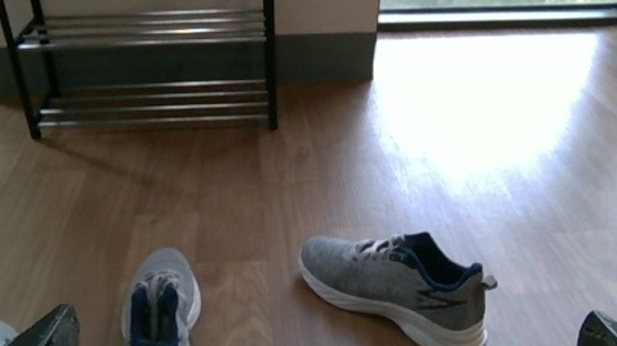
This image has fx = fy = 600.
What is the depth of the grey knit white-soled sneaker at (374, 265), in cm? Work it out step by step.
Physical span ≈ 24.3 cm
Edges: (316, 237), (483, 319)
Span in the image = √((483 - 316)² + (319 - 237)²) = 186 px
Distance = focal length × physical span / span in the image = 600 × 24.3 / 186 = 78.4 cm
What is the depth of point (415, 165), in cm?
112.2
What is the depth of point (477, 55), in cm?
162.8
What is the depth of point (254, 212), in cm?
99.7
